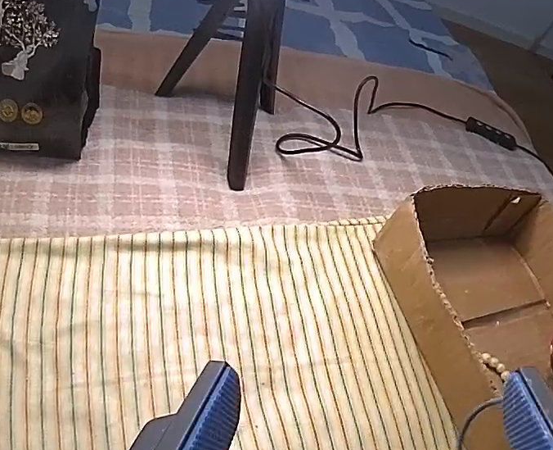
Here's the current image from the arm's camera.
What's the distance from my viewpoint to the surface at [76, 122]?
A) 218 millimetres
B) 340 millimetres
B
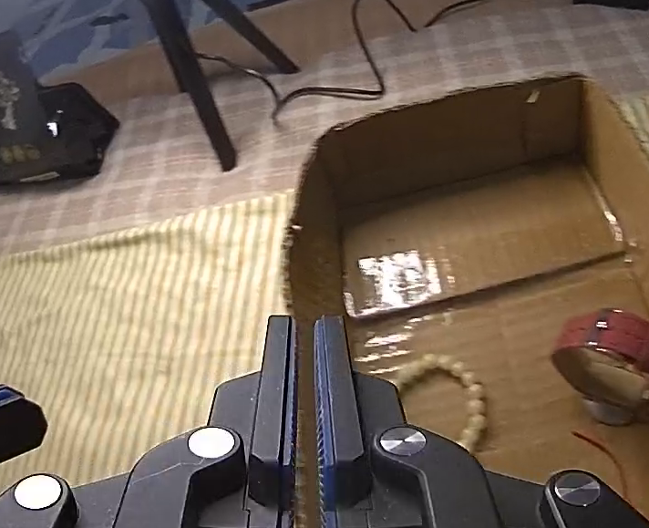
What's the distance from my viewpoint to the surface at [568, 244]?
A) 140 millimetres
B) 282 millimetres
B
